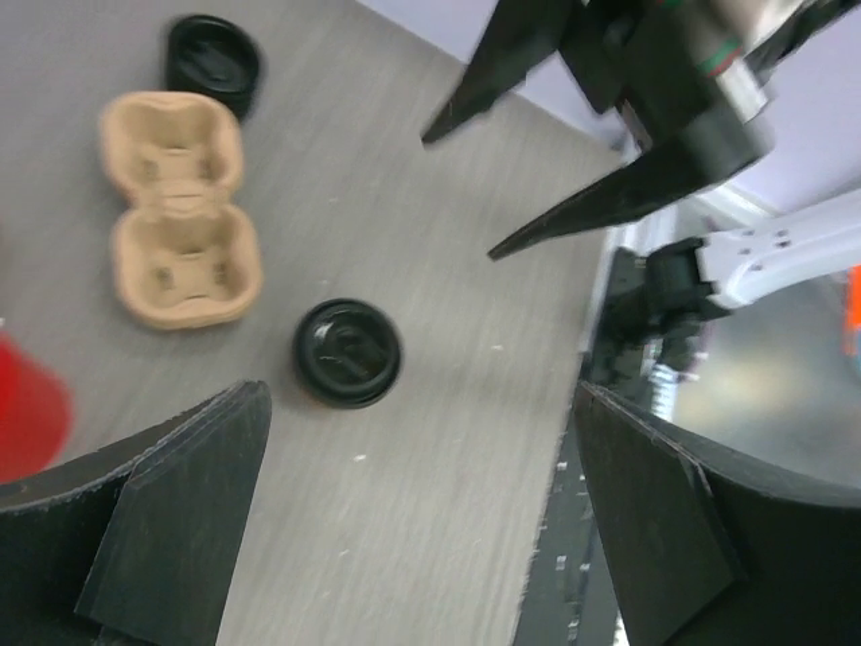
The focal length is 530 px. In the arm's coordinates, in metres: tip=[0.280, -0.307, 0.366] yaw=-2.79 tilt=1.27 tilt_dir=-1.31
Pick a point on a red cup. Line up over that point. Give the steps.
Red cup: at (34, 397)
Spot straight below the gripper: (310, 488)
Offset right in the picture ≈ -0.187 m
Offset up in the picture ≈ 0.044 m
Picture right, in the arm's axes = (cos(yaw), sin(yaw)) = (cos(-2.79), sin(-2.79)) = (-0.939, -0.344)
Picture up, in the arm's axes = (-sin(yaw), cos(yaw)) = (0.344, -0.939)
Move = offset right · picture right + offset up · picture up = -0.187 · (-0.939, -0.344) + 0.044 · (0.344, -0.939) = (0.191, 0.023) m
New position = tip + move = (0.280, -0.307) + (0.191, 0.023) = (0.471, -0.284) m
Length of the move = √(0.191² + 0.023²) = 0.192 m
Lined up before the move (within 0.02 m)? 0.192 ≥ 0.02, so no
